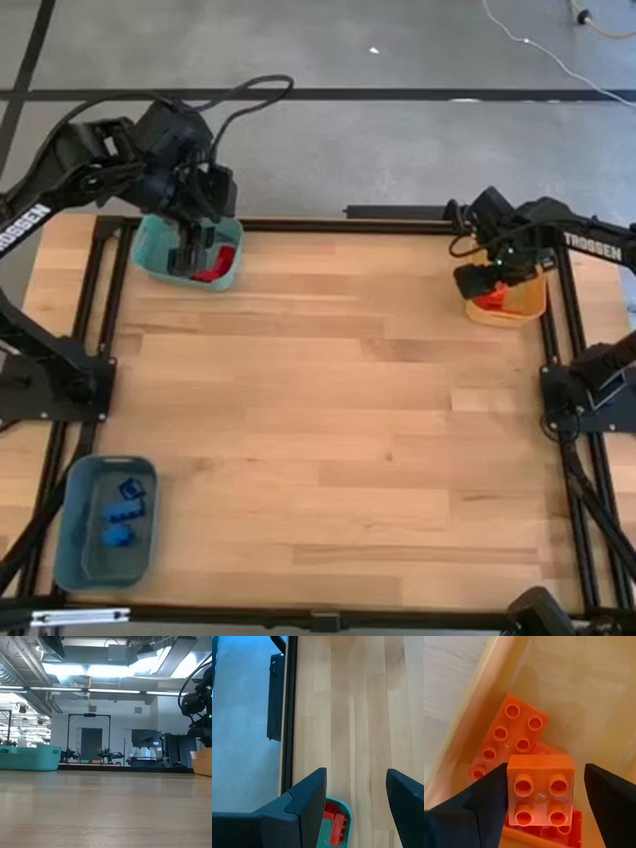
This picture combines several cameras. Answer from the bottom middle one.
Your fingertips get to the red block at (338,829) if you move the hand 1 cm to the left, 25 cm down and 22 cm forward.
